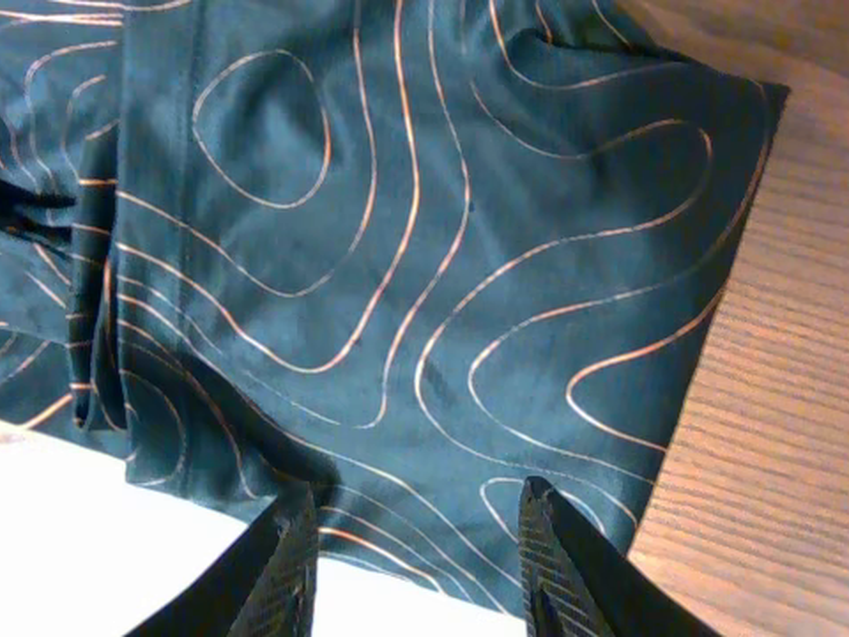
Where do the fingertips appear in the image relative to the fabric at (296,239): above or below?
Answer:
below
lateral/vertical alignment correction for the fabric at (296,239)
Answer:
left 3.6 centimetres; up 2.0 centimetres
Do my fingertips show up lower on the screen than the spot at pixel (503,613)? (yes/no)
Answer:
no
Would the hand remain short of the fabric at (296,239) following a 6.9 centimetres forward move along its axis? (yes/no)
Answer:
yes
